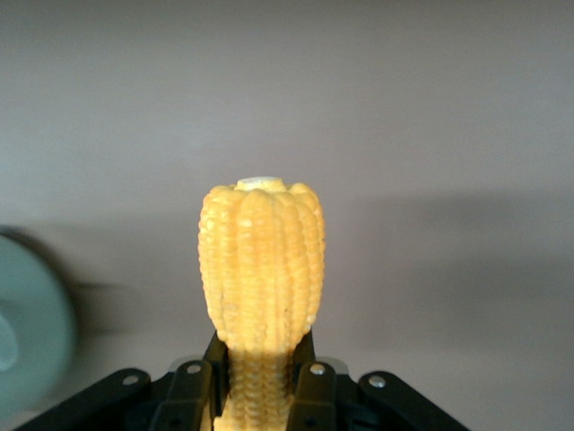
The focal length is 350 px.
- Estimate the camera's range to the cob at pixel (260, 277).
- That's 0.124 meters.
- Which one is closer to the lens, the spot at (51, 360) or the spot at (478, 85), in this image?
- The spot at (478, 85) is the nearer one.
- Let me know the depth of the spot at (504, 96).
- Roughly 0.333 meters from the viewpoint.
